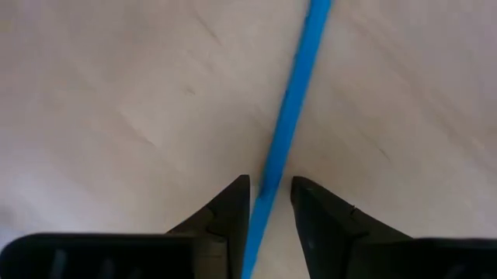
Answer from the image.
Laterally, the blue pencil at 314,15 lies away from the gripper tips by 0.012 m right.
